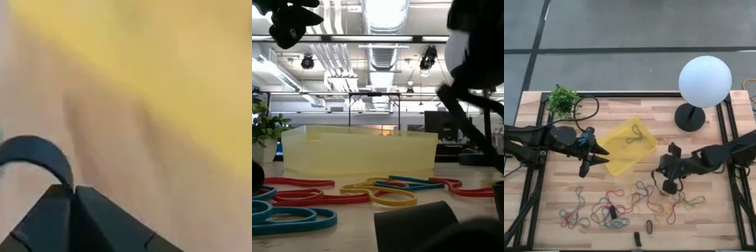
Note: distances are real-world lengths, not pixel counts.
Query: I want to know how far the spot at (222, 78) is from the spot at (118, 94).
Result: Approximately 7 centimetres.
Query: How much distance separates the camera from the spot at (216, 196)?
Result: Approximately 24 centimetres.
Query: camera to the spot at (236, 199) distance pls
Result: Approximately 24 centimetres.
